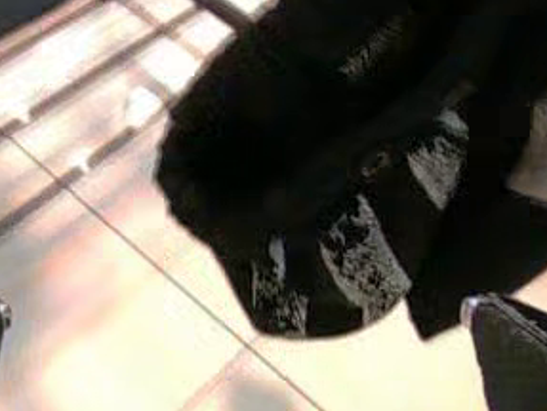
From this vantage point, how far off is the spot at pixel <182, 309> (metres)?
0.947 metres
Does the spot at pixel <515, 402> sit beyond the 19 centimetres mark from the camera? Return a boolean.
False
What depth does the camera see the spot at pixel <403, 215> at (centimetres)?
39.7 centimetres
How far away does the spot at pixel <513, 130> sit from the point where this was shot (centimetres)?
37.6 centimetres
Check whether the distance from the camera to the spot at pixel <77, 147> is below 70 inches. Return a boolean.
True
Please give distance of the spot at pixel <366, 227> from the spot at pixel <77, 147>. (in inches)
29.6 inches
